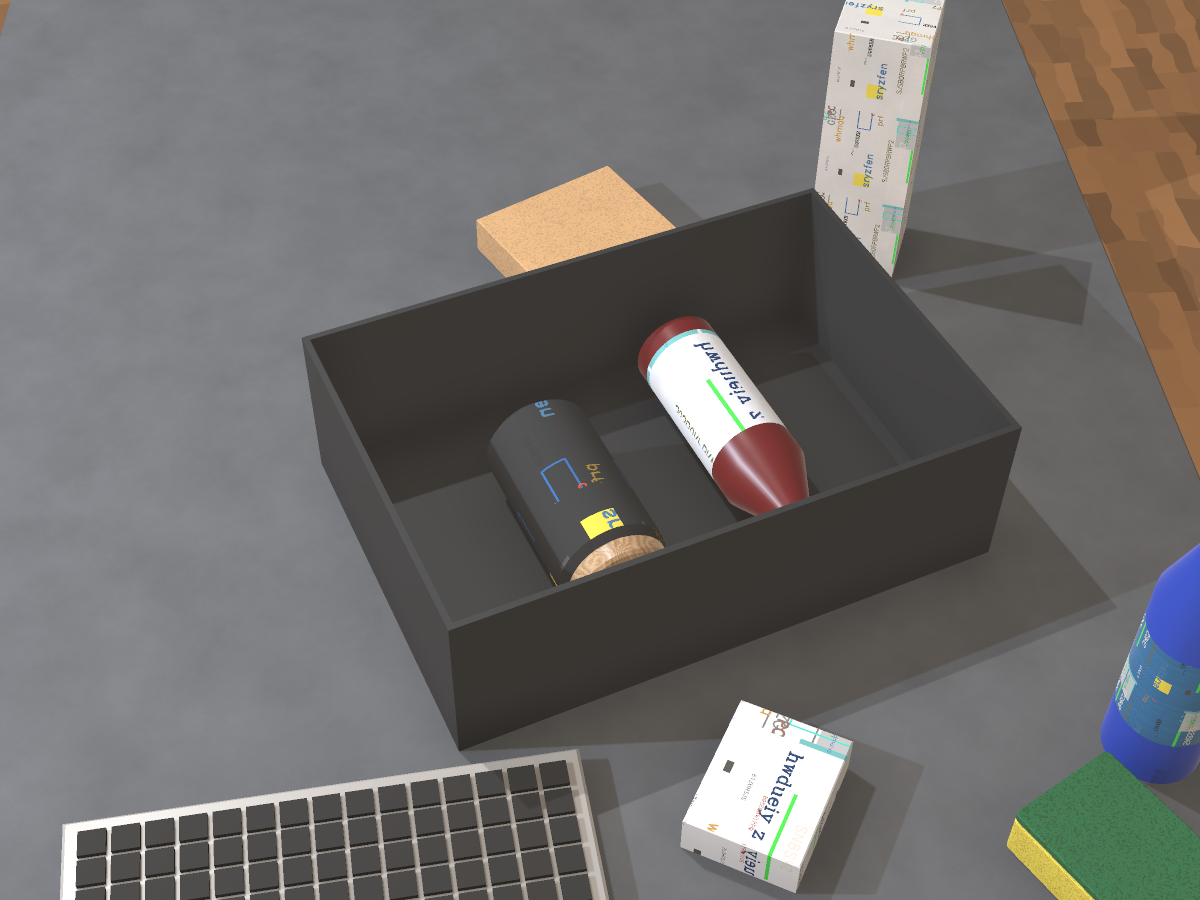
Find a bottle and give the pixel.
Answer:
[723,416]

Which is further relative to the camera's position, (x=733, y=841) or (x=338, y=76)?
(x=338, y=76)

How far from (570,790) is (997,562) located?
13.35 inches

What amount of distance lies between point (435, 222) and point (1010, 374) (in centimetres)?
46.7

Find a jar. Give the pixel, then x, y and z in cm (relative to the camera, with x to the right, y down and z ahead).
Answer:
(569,491), at (-1.9, 2.6, 108.6)

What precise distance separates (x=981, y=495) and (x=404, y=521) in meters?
0.381

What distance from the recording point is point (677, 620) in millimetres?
1047

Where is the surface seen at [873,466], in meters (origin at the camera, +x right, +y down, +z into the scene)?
(0.191, 0.012, 1.202)

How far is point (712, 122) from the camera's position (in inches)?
58.24

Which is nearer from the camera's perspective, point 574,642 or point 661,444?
point 574,642

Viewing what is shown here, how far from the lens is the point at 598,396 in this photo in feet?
4.089

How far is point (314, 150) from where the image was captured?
1447 mm

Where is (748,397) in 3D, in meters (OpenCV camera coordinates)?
(0.100, -0.035, 1.164)

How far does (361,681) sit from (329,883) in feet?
0.493

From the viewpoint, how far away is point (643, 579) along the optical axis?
39.44 inches

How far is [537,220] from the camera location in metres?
1.339

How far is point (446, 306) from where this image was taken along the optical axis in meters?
1.146

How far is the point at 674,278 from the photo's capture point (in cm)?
122.2

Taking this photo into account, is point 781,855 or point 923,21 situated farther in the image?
point 923,21
